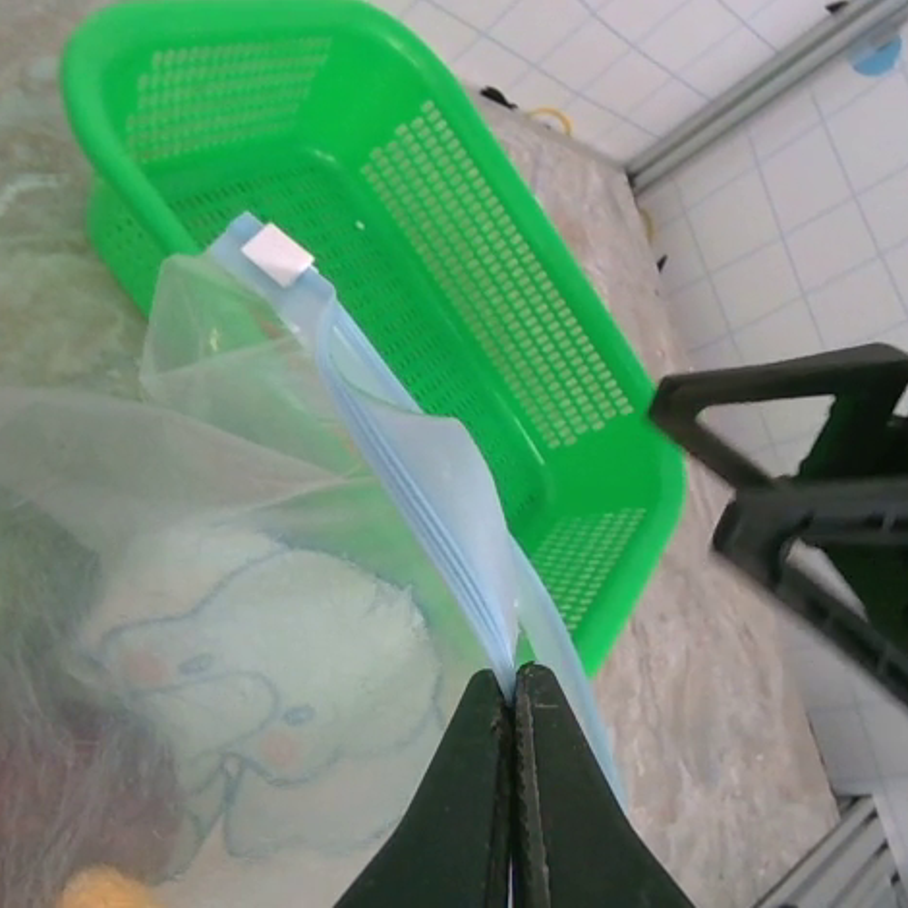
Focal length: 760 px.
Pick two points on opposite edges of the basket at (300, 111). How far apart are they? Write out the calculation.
True size ≈ 40.1 cm
Edges: (91, 20), (680, 499)
Apparent size = √((680 − 91)² + (499 − 20)²) = 759 px
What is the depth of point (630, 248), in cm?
80.8
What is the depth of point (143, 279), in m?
0.359
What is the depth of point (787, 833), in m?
0.624
